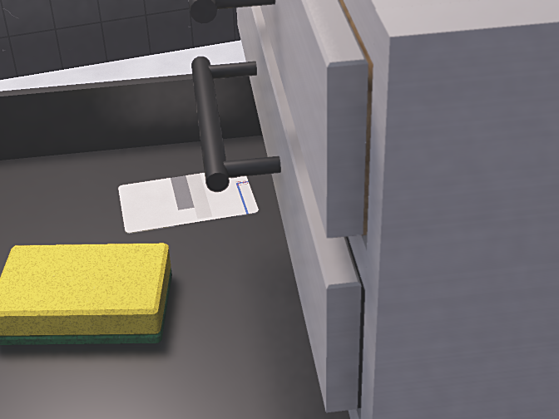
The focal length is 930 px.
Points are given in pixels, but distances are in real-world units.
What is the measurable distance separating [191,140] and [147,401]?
24.7cm

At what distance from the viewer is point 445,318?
0.295m

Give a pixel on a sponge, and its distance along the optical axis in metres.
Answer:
(81, 294), 0.500 metres

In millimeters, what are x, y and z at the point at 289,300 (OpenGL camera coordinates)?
(5, -52, -527)

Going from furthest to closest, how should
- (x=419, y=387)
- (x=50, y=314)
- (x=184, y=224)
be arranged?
(x=184, y=224), (x=50, y=314), (x=419, y=387)

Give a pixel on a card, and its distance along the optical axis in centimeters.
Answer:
[182, 202], 60.6 centimeters

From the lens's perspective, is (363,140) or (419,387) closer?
(363,140)

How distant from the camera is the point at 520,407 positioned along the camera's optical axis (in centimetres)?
32.5

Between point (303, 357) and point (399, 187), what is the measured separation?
0.245 meters

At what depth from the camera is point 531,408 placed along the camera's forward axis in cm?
32.6

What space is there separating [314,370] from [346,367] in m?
0.147

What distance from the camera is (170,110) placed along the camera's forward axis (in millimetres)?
651

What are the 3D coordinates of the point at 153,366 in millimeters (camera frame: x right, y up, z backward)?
(-67, -83, -489)

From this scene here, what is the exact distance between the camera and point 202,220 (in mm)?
590

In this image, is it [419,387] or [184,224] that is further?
[184,224]

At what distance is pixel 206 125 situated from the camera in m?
0.453

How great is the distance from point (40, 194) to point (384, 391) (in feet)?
1.223

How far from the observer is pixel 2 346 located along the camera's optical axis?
50.4 centimetres

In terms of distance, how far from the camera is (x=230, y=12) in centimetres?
90.2
